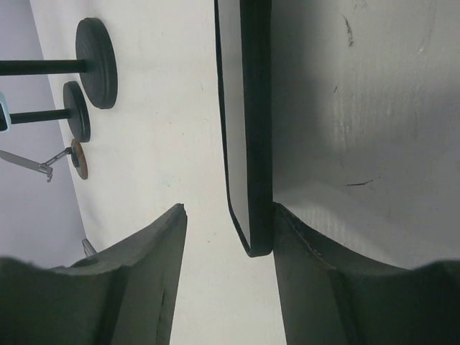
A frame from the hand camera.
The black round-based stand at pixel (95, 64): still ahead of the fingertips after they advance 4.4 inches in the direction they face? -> Yes
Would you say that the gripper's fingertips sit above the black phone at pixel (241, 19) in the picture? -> No
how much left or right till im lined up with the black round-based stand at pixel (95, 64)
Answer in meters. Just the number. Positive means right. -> -0.167
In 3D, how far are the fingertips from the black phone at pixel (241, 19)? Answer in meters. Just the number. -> 0.089
